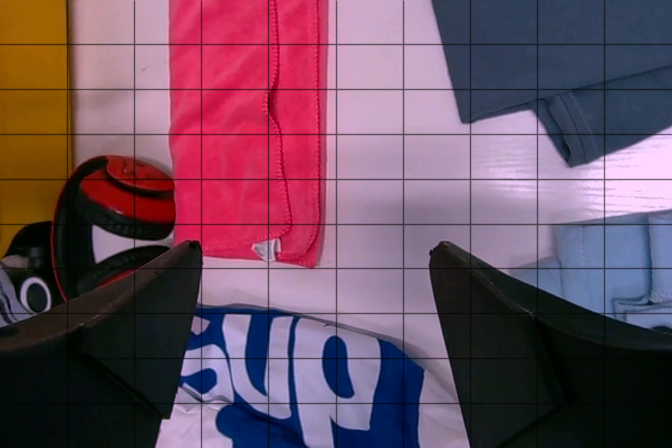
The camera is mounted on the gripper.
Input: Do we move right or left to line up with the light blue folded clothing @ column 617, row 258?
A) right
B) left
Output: A
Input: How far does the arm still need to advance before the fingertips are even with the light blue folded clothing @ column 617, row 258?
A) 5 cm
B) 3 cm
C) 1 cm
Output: A
